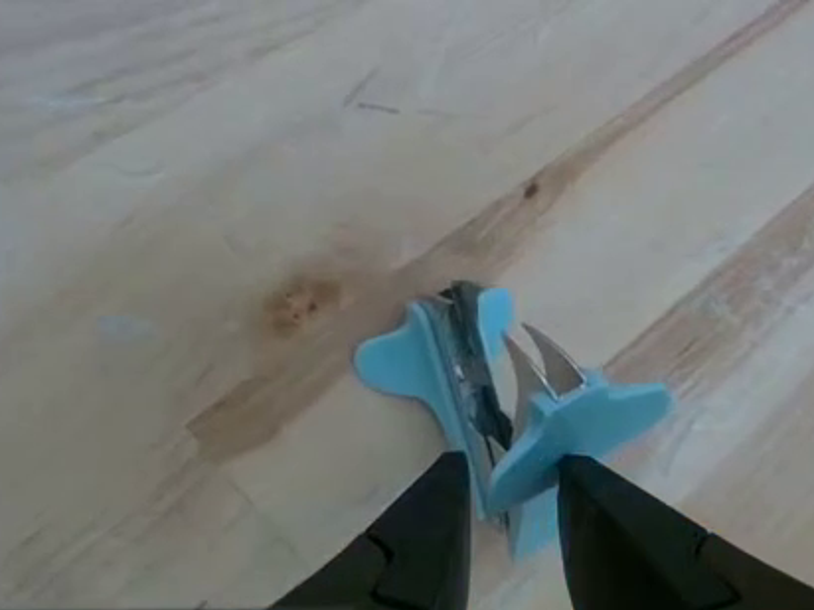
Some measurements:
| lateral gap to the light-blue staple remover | right by 0.013 m |
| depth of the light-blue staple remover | 0.113 m |
